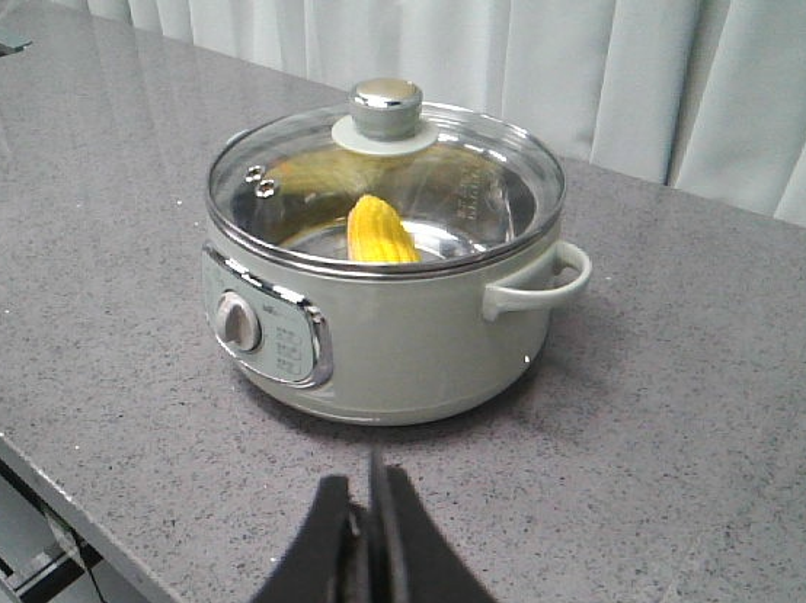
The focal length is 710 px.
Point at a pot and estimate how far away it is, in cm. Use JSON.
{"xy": [358, 342], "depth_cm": 41.4}
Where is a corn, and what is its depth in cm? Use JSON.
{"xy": [377, 239], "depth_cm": 50.4}
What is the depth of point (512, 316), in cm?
43.1
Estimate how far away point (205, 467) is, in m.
0.461
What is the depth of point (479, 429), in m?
0.483
